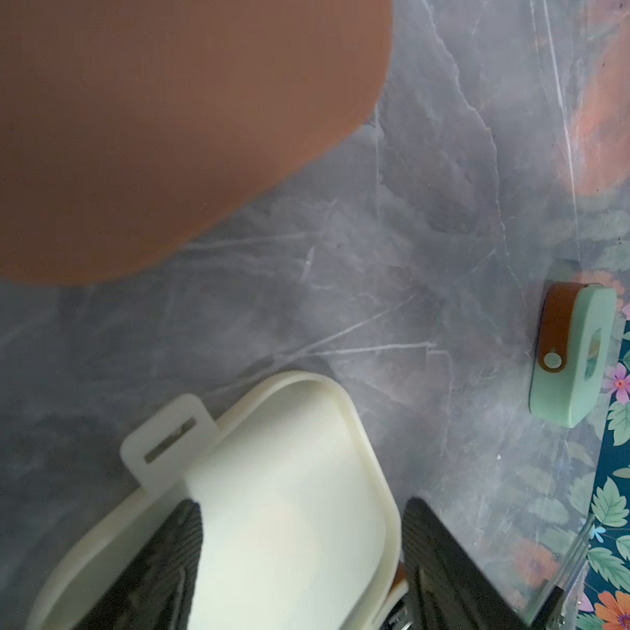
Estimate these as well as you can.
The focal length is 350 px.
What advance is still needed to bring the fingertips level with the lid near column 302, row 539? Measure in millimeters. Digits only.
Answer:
19
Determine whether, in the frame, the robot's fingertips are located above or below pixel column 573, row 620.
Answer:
above
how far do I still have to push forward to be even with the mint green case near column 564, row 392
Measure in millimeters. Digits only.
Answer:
153
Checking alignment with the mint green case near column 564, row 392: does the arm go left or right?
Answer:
right
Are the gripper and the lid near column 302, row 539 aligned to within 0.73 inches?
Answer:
nope
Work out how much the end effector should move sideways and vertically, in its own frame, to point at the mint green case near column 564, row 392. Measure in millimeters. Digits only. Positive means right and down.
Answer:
197, 82
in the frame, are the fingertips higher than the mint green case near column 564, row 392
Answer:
nope
